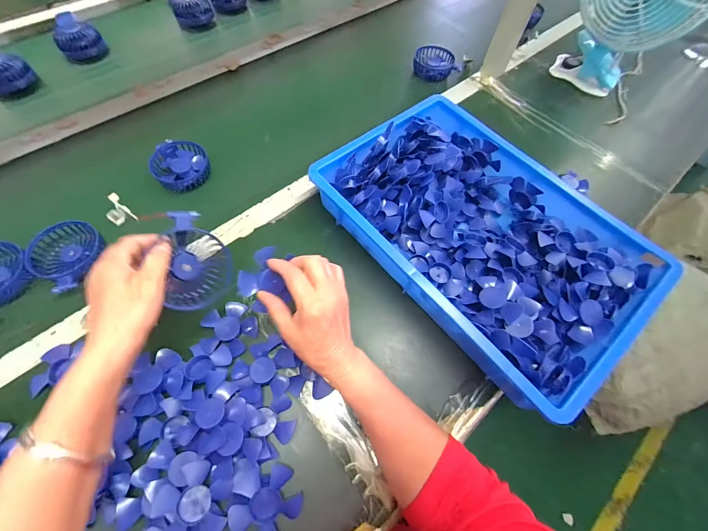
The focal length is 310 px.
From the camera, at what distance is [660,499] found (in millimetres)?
813

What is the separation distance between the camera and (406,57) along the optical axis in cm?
74.9

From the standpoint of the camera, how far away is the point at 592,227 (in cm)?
43.4

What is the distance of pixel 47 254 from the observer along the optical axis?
440 mm

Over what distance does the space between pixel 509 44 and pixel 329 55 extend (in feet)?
1.321

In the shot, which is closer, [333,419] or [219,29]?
[333,419]

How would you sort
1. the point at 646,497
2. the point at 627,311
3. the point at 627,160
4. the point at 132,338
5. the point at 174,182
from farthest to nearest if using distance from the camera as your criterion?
1. the point at 646,497
2. the point at 627,160
3. the point at 174,182
4. the point at 627,311
5. the point at 132,338

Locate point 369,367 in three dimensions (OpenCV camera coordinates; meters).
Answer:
(0.017, 0.111, 0.336)

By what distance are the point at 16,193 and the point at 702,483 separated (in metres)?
1.719

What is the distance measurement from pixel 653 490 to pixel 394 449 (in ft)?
3.292

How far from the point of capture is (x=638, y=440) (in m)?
0.874

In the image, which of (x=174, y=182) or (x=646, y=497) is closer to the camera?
(x=174, y=182)

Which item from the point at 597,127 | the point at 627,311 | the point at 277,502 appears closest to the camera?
the point at 277,502

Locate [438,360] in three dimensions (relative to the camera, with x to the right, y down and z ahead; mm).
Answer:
(112, 126, 408)

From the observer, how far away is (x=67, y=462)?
235mm

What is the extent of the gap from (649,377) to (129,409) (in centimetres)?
91.4

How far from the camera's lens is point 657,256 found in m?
0.388

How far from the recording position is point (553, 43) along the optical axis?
0.729 meters

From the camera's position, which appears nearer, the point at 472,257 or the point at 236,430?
the point at 236,430

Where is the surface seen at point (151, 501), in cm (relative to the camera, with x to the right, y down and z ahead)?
(-19.9, 23.2, 30.4)

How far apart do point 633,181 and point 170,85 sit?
2.881 ft

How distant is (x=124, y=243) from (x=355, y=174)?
0.308 m

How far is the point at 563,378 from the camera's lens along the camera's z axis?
0.338m
